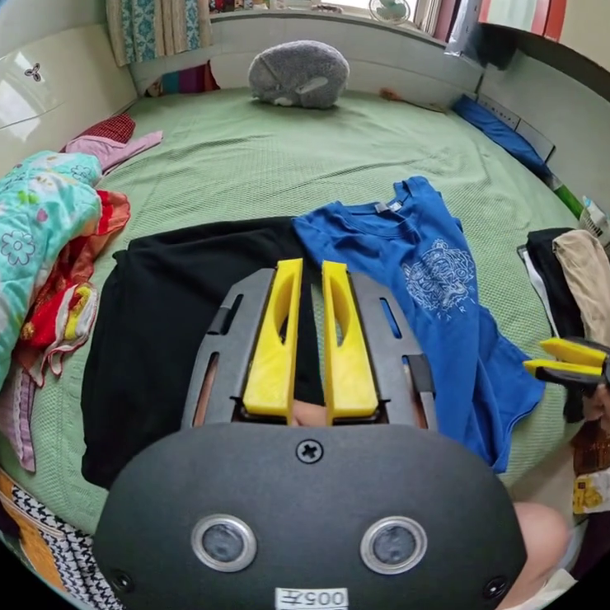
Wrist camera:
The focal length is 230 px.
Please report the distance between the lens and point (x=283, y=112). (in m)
0.864 meters
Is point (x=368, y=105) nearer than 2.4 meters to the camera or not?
Yes
